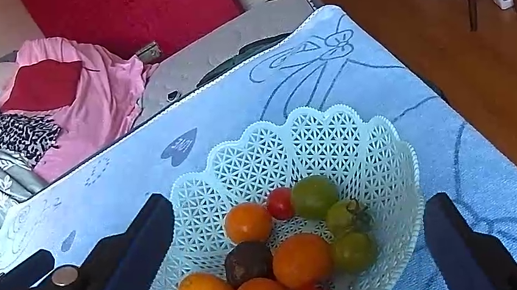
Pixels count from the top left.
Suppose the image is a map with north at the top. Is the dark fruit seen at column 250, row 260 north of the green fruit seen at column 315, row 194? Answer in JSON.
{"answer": "no"}
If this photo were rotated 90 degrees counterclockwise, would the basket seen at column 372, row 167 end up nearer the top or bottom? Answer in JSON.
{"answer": "top"}
